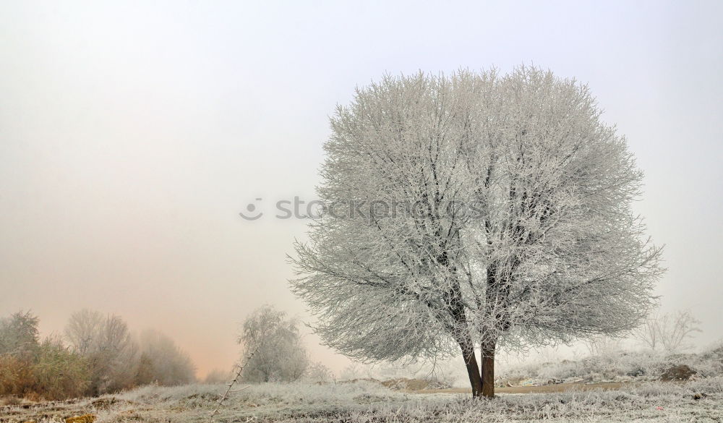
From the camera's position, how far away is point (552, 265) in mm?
8891

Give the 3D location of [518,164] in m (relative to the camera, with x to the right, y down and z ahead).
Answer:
(3.35, -1.00, 9.23)

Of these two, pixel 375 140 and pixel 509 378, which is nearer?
pixel 375 140

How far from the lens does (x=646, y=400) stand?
28.1 ft

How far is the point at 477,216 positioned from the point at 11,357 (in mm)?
10258

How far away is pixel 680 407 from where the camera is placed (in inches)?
305

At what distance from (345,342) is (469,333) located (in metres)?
2.68

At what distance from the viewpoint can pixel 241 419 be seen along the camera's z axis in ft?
24.4

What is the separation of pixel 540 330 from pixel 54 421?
8.98 metres

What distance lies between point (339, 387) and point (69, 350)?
8.02 m

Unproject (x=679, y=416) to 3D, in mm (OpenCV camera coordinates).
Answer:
(4993, 3208, 6797)

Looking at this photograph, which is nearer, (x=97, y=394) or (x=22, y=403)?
(x=22, y=403)

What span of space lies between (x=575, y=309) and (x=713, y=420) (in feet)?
9.53

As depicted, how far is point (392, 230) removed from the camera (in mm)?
8375

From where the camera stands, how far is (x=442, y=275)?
27.6 feet

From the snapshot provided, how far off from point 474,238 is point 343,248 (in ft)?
8.93

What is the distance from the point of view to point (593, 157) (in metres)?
10.1

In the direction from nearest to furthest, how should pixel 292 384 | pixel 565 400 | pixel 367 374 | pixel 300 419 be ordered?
pixel 300 419, pixel 565 400, pixel 292 384, pixel 367 374

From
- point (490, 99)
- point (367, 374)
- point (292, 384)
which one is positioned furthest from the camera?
point (367, 374)

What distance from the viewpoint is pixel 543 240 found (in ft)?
28.3

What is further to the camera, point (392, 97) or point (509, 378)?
point (509, 378)

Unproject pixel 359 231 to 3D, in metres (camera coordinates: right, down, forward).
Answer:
(-0.04, 0.42, 9.01)

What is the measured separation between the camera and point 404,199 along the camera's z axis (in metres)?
8.82
